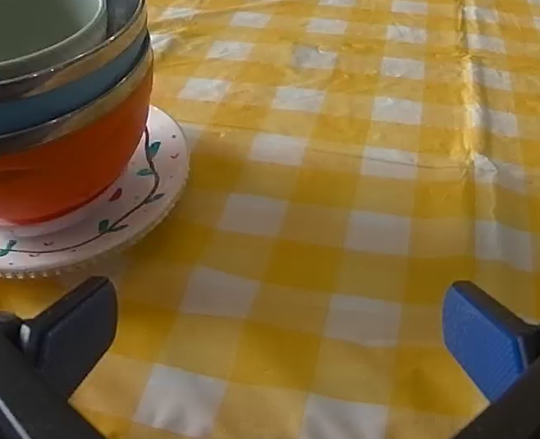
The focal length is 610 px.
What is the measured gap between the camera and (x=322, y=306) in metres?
0.254

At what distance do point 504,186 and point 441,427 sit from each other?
147mm

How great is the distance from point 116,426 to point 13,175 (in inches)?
4.02

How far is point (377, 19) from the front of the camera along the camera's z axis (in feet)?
1.497

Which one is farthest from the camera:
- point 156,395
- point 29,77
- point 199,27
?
point 199,27

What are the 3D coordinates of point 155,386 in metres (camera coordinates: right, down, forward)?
(-0.043, 0.064, 0.226)

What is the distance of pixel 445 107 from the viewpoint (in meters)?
0.363

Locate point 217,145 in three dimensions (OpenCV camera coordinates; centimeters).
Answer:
(-2.9, -4.1, 33.9)

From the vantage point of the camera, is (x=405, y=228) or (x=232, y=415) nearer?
(x=232, y=415)

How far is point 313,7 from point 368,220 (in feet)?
0.831

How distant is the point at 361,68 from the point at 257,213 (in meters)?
0.157

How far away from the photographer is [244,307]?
0.255 m

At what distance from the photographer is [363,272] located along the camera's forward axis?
26.8 centimetres

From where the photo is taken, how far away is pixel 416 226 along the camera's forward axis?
28.8 cm

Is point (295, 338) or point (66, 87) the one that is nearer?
point (66, 87)

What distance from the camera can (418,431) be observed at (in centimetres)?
20.9

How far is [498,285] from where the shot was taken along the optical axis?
0.256 metres

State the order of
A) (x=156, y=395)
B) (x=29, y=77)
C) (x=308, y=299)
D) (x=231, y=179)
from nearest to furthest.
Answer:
(x=29, y=77), (x=156, y=395), (x=308, y=299), (x=231, y=179)

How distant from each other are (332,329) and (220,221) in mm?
81

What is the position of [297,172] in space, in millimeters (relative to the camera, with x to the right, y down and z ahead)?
(14, -24, 321)

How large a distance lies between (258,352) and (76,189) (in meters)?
0.098

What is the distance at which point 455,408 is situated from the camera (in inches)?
8.46

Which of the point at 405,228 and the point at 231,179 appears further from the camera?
the point at 231,179
